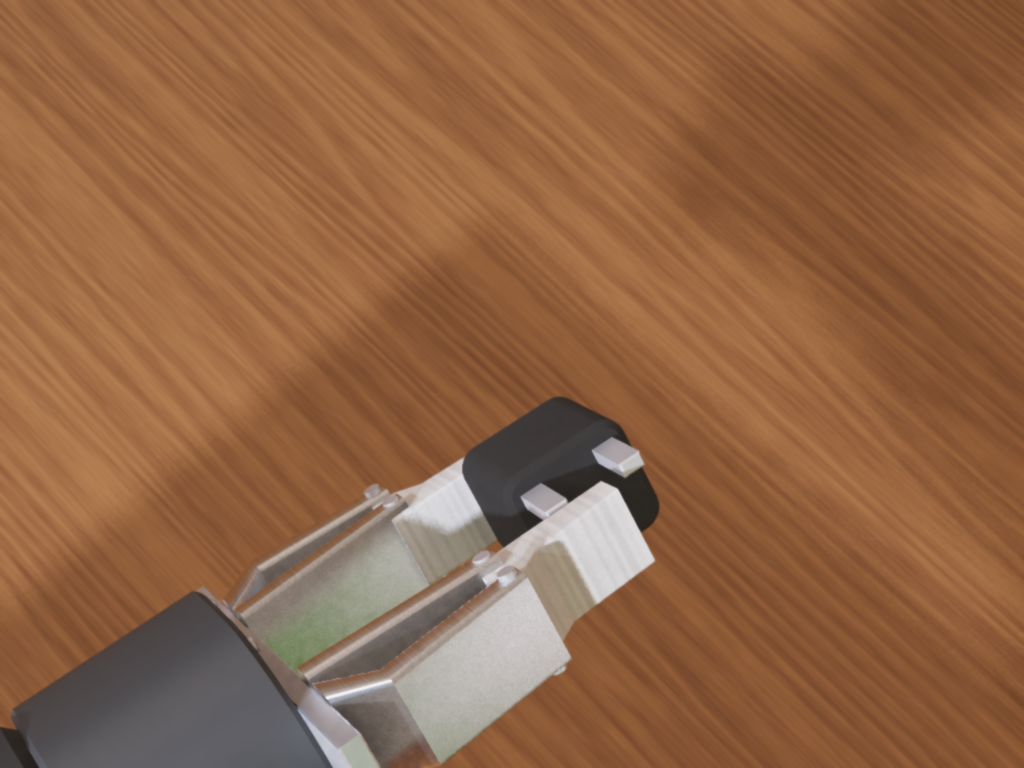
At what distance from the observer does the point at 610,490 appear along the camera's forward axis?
0.512 meters

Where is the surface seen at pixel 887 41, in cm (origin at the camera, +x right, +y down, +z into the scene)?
(31.0, -28.3, 174.9)

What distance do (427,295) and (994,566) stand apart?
0.476 meters

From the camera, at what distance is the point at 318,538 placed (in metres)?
0.572

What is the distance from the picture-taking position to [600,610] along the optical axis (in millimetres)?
1532

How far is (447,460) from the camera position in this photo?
5.205ft

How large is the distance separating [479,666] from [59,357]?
1.198 meters

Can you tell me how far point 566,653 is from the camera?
0.497 m

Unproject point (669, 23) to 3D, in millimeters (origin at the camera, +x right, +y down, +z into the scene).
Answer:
(131, -300, 1760)

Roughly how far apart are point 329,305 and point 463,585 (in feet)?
3.799

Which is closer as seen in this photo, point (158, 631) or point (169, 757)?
point (169, 757)

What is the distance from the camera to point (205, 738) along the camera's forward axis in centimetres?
48.3

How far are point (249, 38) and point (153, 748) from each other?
1.338 m

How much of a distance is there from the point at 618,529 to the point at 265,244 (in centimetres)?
118.9

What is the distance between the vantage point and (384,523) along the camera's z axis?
1.835 feet

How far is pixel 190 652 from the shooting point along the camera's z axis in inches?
19.58

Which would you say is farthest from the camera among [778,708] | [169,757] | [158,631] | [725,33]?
[725,33]

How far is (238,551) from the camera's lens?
61.28 inches

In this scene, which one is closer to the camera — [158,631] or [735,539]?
[158,631]

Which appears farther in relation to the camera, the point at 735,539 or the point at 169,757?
the point at 735,539

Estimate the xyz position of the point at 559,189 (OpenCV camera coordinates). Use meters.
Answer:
(0.038, -0.155, 1.690)

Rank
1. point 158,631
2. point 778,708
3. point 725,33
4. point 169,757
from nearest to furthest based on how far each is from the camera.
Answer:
point 169,757 → point 158,631 → point 778,708 → point 725,33
